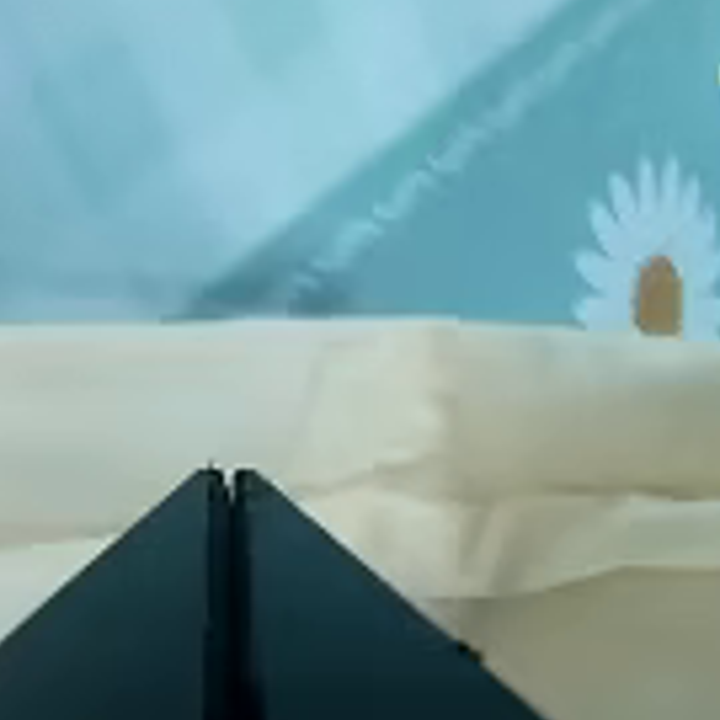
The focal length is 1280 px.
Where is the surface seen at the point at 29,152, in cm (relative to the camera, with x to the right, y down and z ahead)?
(-9.1, -5.7, 34.6)

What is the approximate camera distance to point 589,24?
515 millimetres

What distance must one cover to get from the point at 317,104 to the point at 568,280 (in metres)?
0.15

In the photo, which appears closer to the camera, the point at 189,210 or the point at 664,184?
the point at 189,210

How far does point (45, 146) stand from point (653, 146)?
29.5 centimetres

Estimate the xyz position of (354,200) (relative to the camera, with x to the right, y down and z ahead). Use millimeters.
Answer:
(-2, -55, 438)

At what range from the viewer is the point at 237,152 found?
1.307ft

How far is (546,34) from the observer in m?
0.50

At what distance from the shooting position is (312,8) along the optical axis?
411 millimetres

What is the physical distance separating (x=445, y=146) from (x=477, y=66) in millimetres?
33

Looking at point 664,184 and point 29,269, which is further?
point 664,184

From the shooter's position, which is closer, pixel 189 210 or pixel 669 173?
pixel 189 210

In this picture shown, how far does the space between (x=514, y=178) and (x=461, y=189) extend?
30 millimetres

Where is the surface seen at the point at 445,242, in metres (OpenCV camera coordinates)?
(0.031, -0.043, 0.472)

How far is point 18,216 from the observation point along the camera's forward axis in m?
0.35

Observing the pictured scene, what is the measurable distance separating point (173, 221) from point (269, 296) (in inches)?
1.83

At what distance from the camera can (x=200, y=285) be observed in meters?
0.40

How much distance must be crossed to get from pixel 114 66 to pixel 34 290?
2.69 inches

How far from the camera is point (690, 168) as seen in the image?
57.5cm

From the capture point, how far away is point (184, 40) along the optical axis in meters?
0.38

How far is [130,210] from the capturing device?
373 mm
